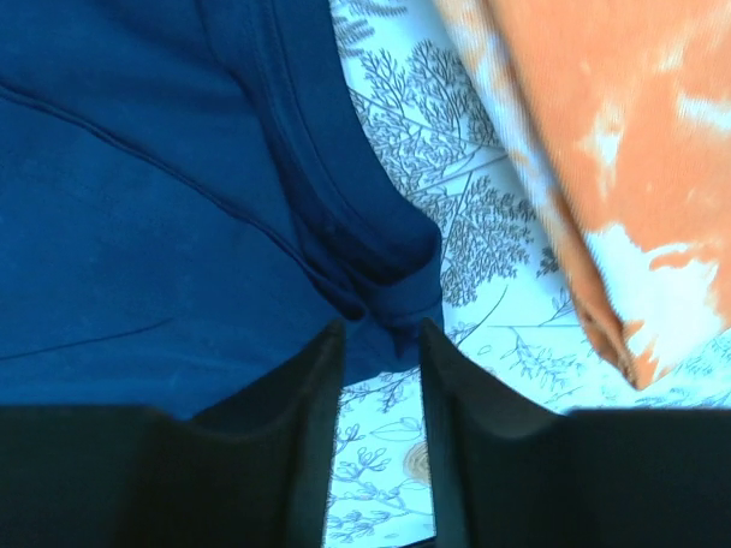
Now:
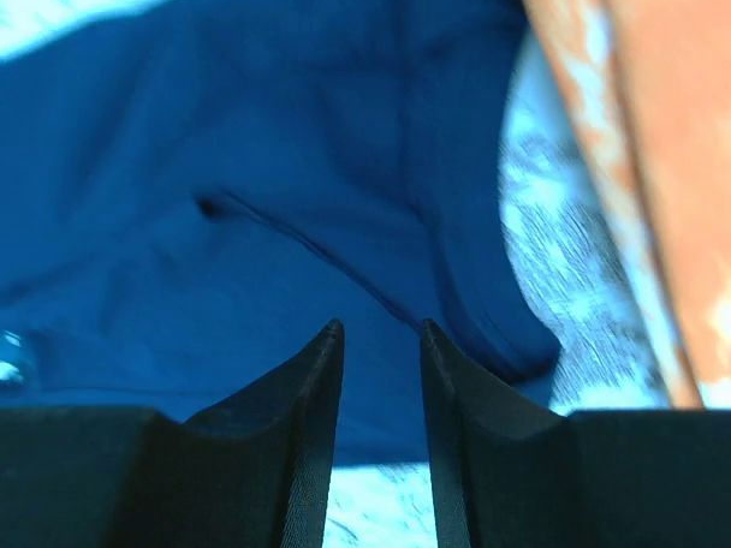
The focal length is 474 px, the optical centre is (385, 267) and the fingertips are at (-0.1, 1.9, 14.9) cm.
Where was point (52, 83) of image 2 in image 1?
out of view
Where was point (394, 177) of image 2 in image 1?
[195, 29]
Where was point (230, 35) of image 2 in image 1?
out of view
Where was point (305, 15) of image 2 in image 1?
out of view
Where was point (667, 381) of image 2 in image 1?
[560, 251]
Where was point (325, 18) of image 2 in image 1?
out of view
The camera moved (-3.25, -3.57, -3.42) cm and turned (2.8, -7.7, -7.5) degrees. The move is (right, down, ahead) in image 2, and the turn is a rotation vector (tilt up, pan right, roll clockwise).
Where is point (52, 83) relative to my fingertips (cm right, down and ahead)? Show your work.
Match in image 1: out of view, so can't triangulate
Depth ≈ 17.4 cm
Right of the camera ≈ -12.4 cm
Down from the camera ≈ -6.9 cm
From the fingertips = (right, down, depth) − fingertips = (-12.4, -6.9, 17.4) − (-0.1, 1.9, 14.9) = (-12.3, -8.8, 2.5) cm
If I closed now, would that point be between the fingertips? no
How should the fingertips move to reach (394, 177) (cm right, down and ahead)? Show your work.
Match in image 1: (195, 29)
Lens distortion: small
With the camera's turn undone = (195, 29) rotated by (-2.8, 7.7, 7.5) degrees = (298, 49)
Shift in y = 49 − 177 = -128 px
Pixels from centre = 49 − 267 = -218 px
Depth = (focal length × move down − pixels from centre × move ahead) / shift = (474 × (-3.57) − (-218) × (-3.42)) / (-128) = (-1692.18 − 745.56) / (-128) = -2437.74 / (-128) = 19.0 cm
Right of the camera = (x − centre x) × depth / focal length = (394 − 385) × 19.0 / 474 = 0.4 cm
Down from the camera = (y − centre y) × depth / focal length = (177 − 267) × 19.0 / 474 = -3.6 cm
From the fingertips = (right, down, depth) − fingertips = (0.4, -3.6, 19.0) − (-0.1, 1.9, 14.9) = (0.5, -5.5, 4.1) cm
If I closed now, would that point be between the fingertips? no
